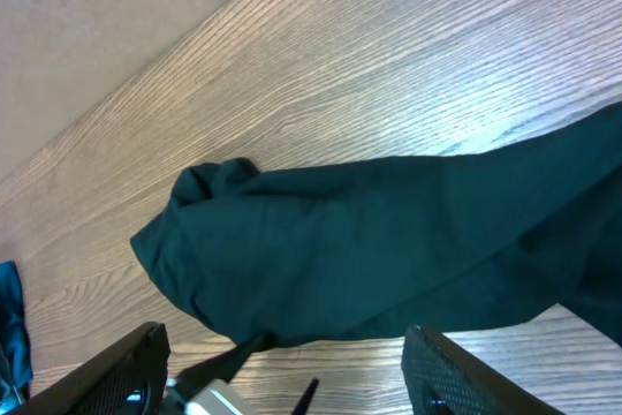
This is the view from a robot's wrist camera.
The TCP must translate sideways to align with the whole shirt @ (380, 254), by 8.0 cm right.
For the fingertips to be even with the whole shirt @ (380, 254), the arm must advance 20.1 cm.
